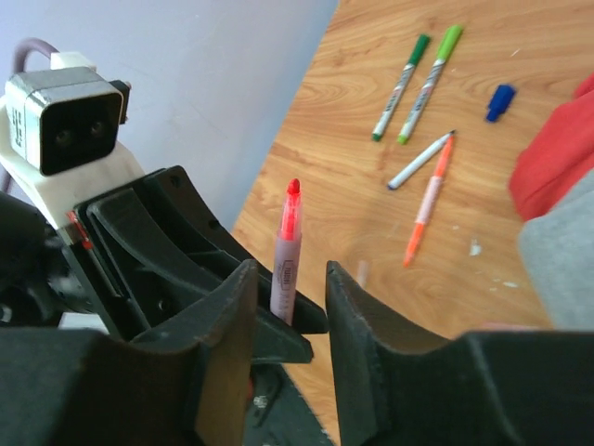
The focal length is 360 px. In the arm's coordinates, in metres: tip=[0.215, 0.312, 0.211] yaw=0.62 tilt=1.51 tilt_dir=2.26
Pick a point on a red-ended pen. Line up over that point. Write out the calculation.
Red-ended pen: at (288, 250)
Where the gripper would land: (289, 272)
Error right in the image ≈ 0.004 m
Error up in the image ≈ 0.007 m
Image right, in the arm's axes = (cos(yaw), sin(yaw)) = (cos(0.62), sin(0.62)) = (0.814, 0.581)
Image up, in the arm's axes = (-sin(yaw), cos(yaw)) = (-0.581, 0.814)
Move = error right · image right + error up · image up = 0.004 · (0.814, 0.581) + 0.007 · (-0.581, 0.814) = (-0.001, 0.008) m
Goal = tip + move = (0.215, 0.312) + (-0.001, 0.008) = (0.214, 0.320) m
Length of the move = √((-0.001)² + 0.008²) = 0.008 m
Lined up before moving (within 0.02 m)? 0.008 < 0.02, so yes
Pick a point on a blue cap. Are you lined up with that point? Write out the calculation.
Blue cap: at (504, 95)
Where the gripper would land: (289, 272)
Error right in the image ≈ 0.074 m
Error up in the image ≈ 0.203 m
Image right, in the arm's axes = (cos(yaw), sin(yaw)) = (cos(0.62), sin(0.62)) = (0.814, 0.581)
Image up, in the arm's axes = (-sin(yaw), cos(yaw)) = (-0.581, 0.814)
Move = error right · image right + error up · image up = 0.074 · (0.814, 0.581) + 0.203 · (-0.581, 0.814) = (-0.058, 0.208) m
Goal = tip + move = (0.215, 0.312) + (-0.058, 0.208) = (0.157, 0.520) m
Length of the move = √((-0.058)² + 0.208²) = 0.216 m
Lined up (within 0.02 m)? 0.216 ≥ 0.02, so no
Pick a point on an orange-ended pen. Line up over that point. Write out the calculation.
Orange-ended pen: at (432, 190)
Where the gripper would land: (289, 272)
Error right in the image ≈ -0.016 m (measured parallel to the ground, though from here the point appears right of the landing spot)
Error up in the image ≈ 0.154 m
Image right, in the arm's axes = (cos(yaw), sin(yaw)) = (cos(0.62), sin(0.62)) = (0.814, 0.581)
Image up, in the arm's axes = (-sin(yaw), cos(yaw)) = (-0.581, 0.814)
Move = error right · image right + error up · image up = -0.016 · (0.814, 0.581) + 0.154 · (-0.581, 0.814) = (-0.102, 0.116) m
Goal = tip + move = (0.215, 0.312) + (-0.102, 0.116) = (0.113, 0.428) m
Length of the move = √((-0.102)² + 0.116²) = 0.154 m
Lined up before moving (within 0.02 m)? 0.154 ≥ 0.02, so no
